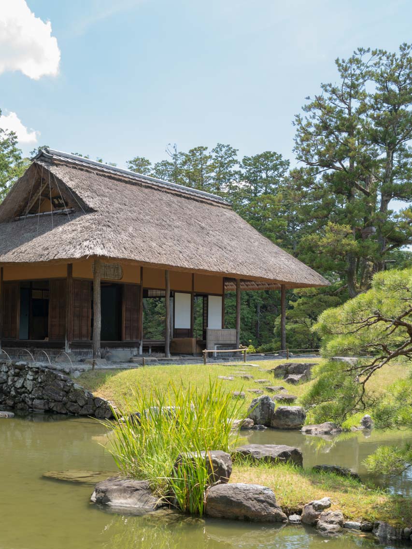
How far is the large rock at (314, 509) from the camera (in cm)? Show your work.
Endpoints: (326, 497), (304, 524)
Physical size ≈ 33.3 cm
Size in pixels = √((326 − 304)² + (524 − 497)²) = 35 px
Focal length ≈ 560 px
Distance from the camera = focal length × physical size ÷ size in pixels = 560 × 33.3 ÷ 35 = 532.8 cm
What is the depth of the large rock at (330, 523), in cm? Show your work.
Endpoints: (316, 522), (343, 522)
Physical size ≈ 25.0 cm
Size in pixels = 343 − 316 = 27 px
Distance from the camera = focal length × physical size ÷ size in pixels = 560 × 25.0 ÷ 27 = 518.5 cm
